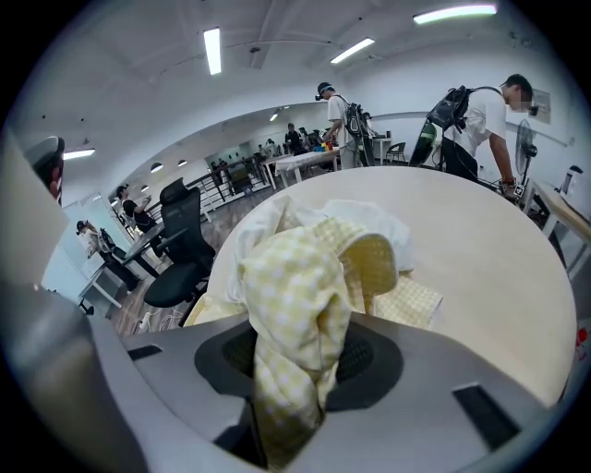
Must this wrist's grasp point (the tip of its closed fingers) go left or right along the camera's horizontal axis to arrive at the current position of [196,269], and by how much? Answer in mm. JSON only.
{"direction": "left", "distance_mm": 840}

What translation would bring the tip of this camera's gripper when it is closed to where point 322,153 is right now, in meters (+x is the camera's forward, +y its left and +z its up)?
(1.877, -0.441, 1.415)

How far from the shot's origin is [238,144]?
4804 mm

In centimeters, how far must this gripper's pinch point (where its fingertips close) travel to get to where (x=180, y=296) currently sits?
116.0

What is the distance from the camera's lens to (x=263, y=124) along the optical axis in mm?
4736

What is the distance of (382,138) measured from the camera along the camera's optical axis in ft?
12.677

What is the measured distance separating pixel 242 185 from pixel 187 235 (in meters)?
4.298

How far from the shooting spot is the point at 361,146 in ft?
5.052

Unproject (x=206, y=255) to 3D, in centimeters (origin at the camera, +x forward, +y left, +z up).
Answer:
(117.0, 83.1, -14.8)

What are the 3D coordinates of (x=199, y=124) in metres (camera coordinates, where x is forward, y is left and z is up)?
(2.900, 2.835, 3.399)

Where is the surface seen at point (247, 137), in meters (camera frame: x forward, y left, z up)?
(4.767, 1.971, 4.184)

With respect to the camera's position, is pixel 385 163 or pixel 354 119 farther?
pixel 385 163

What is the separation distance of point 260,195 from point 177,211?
319.2 centimetres

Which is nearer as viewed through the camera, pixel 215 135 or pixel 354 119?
pixel 354 119

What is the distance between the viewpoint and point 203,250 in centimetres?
115.2

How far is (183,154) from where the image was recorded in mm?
4065

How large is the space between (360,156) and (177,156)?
6.317 metres

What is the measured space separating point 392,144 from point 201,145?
7.157 m

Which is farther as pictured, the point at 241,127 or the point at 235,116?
the point at 241,127

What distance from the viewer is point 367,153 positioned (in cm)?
158.6

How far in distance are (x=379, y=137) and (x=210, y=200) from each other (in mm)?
6364

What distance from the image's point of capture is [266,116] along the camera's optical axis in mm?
4590

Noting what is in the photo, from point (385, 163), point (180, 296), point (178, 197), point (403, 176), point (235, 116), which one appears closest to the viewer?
point (403, 176)

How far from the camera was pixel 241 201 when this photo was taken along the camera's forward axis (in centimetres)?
412.5

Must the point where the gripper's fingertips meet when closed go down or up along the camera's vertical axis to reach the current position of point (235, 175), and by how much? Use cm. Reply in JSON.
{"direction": "up", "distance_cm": 241.4}

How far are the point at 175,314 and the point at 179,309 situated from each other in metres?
0.073

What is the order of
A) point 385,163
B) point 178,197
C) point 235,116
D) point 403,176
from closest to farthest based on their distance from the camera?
point 403,176 → point 178,197 → point 235,116 → point 385,163
